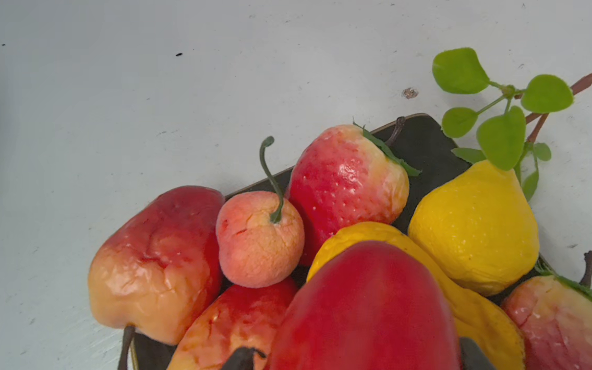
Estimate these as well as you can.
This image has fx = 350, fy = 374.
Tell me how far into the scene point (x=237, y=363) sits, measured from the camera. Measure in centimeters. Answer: 8.9
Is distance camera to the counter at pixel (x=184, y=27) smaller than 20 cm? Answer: No.
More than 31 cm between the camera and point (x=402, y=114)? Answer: No.
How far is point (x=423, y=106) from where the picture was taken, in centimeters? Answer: 24.8
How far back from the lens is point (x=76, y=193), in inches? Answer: 9.7
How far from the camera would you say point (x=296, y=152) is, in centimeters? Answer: 24.2
